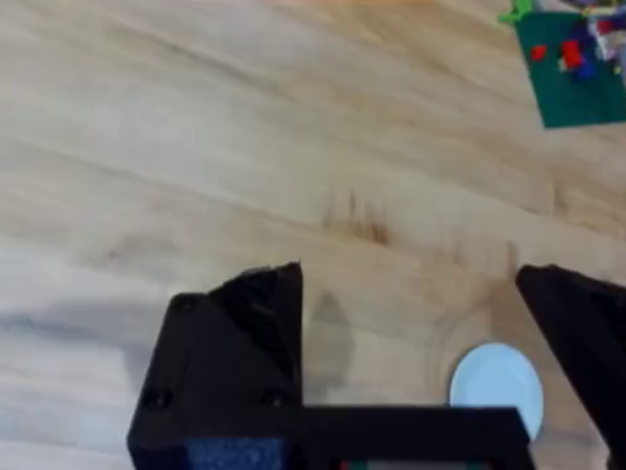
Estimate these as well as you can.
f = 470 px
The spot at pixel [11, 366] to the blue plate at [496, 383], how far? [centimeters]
Looks like 44.3 cm.

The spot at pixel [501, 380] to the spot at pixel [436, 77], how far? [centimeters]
Looks like 34.1 cm.

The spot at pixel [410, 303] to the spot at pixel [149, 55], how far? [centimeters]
Looks like 34.8 cm.

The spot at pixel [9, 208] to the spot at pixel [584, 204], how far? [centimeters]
Looks like 61.8 cm.

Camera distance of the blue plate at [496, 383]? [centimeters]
Somewhere near 49.3 cm.

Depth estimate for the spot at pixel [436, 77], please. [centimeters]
That's 55.3 cm.

